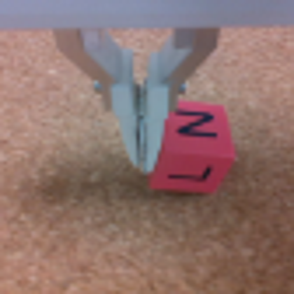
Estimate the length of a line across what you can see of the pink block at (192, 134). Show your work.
Real span ~ 4.3 cm
Endpoints: (192, 103), (192, 190)
Span in pixels = 190 - 103 = 87 px
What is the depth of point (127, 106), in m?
0.21
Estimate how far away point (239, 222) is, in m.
0.19
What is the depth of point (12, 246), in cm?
18.0
